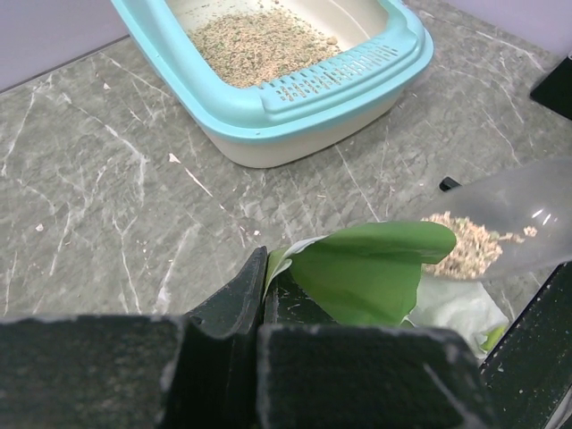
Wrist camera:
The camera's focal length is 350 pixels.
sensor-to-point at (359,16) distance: 20.7 in.
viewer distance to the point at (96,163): 18.3 in.
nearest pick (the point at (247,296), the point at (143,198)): The point at (247,296).
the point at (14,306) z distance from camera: 14.3 in.
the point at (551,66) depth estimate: 22.2 in.
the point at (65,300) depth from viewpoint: 14.5 in.
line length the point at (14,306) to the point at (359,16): 23.0 in.
